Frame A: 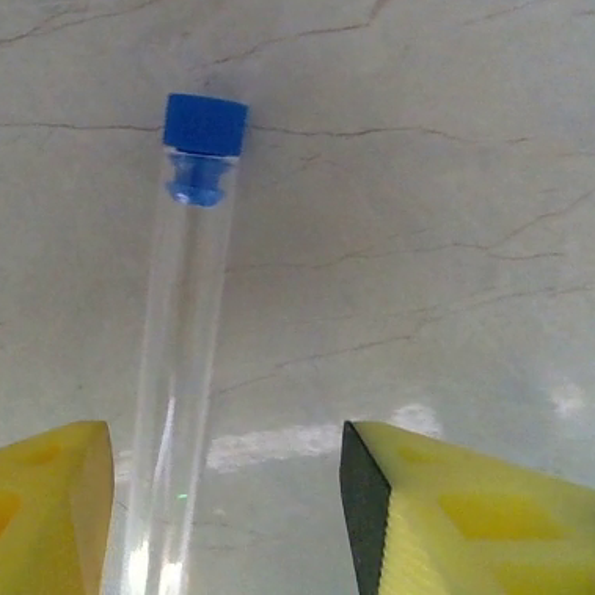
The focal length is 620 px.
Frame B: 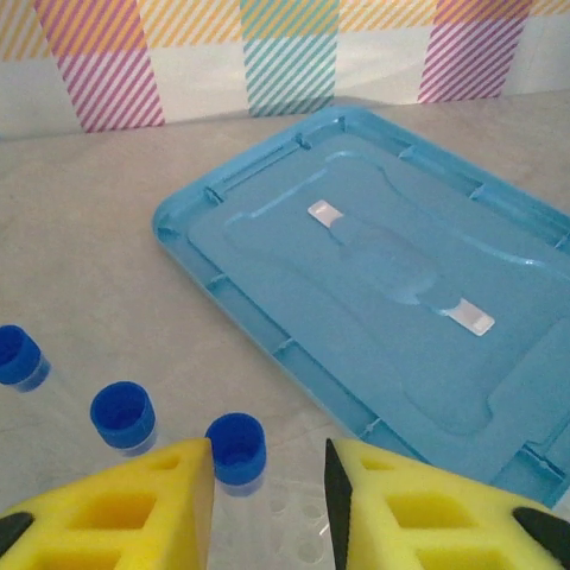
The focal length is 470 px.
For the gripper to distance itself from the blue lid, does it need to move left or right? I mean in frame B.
left
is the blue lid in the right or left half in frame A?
left
